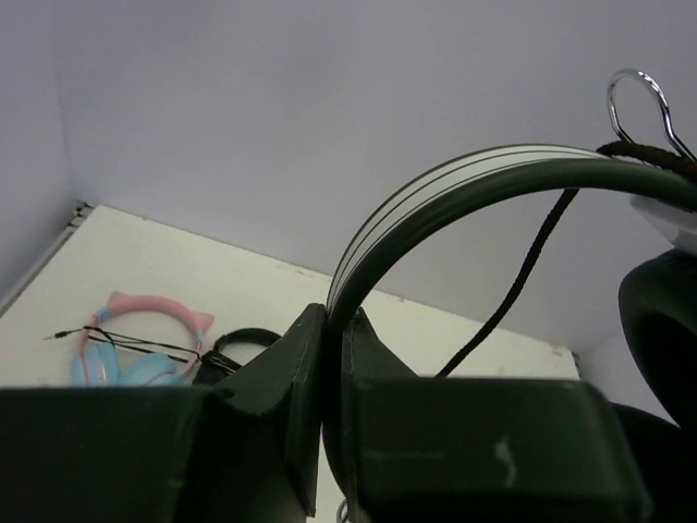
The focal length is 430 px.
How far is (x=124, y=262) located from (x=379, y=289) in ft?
1.651

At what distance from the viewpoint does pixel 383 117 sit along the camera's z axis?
66.4cm

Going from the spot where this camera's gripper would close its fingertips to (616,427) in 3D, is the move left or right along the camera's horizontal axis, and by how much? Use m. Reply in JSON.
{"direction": "right", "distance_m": 0.027}

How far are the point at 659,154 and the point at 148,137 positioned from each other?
0.769m

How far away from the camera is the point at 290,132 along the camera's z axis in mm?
694

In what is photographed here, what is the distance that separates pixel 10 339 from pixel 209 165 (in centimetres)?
40.1

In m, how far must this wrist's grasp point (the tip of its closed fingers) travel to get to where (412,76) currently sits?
0.561

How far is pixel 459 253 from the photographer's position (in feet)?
2.768

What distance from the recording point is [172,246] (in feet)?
2.689

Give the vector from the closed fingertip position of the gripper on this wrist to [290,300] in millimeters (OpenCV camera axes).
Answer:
(-114, 49, 683)

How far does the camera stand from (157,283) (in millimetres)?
755

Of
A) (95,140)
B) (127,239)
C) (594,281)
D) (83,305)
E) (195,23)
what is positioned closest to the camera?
(195,23)

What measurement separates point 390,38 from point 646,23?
1.086 feet

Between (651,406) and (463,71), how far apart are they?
741mm

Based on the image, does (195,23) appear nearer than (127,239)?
Yes

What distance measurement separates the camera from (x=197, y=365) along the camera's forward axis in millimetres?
648

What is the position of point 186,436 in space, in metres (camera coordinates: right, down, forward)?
(-0.014, 0.014, 0.035)

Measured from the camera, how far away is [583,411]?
0.034 m

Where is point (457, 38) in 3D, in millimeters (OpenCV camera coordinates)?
(146, -312, 578)

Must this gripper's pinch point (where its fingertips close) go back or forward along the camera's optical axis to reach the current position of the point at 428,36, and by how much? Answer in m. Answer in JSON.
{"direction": "forward", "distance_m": 0.431}

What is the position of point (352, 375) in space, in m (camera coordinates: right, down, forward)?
(0.000, 0.022, 0.085)

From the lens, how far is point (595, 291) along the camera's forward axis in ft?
2.899

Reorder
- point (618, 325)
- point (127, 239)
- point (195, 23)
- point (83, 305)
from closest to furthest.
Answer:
point (195, 23), point (83, 305), point (127, 239), point (618, 325)

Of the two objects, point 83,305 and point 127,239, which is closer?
point 83,305

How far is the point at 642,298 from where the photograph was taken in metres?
0.157

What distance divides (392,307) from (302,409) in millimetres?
836

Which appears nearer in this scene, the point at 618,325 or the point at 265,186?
the point at 265,186
